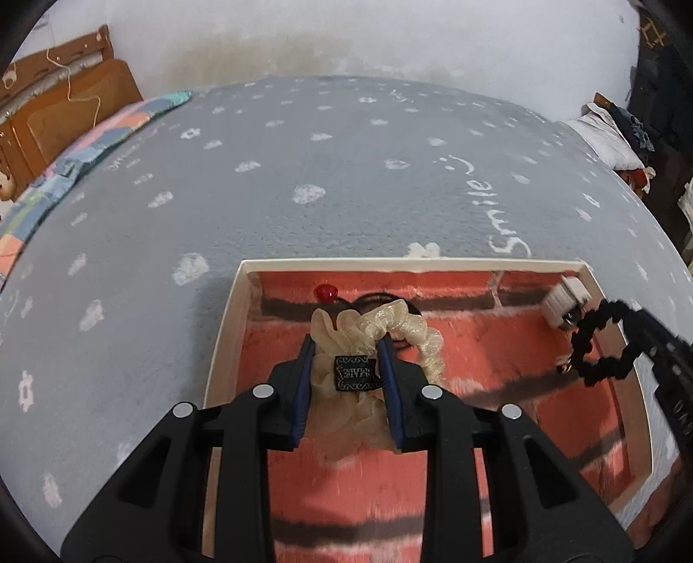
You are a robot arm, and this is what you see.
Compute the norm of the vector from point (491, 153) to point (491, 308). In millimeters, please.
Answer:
Roughly 378 millimeters.
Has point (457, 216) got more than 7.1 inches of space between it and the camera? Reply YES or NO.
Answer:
YES.
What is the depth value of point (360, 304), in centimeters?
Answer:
Roughly 19.8 centimeters.
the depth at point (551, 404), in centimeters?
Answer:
Roughly 14.1 centimeters.
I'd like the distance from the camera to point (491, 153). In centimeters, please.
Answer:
Roughly 42.1 centimeters.
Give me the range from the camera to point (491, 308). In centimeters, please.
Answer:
Roughly 20.0 centimeters.
